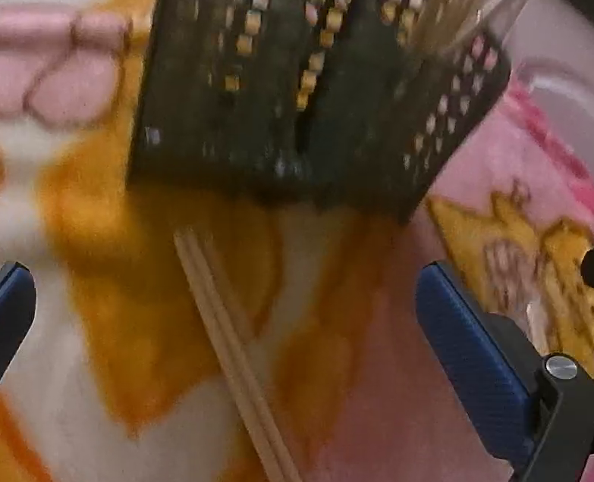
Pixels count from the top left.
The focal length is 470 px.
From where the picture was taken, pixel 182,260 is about 207 mm away.
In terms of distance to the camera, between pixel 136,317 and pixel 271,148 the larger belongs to pixel 271,148.
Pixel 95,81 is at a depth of 254 mm.
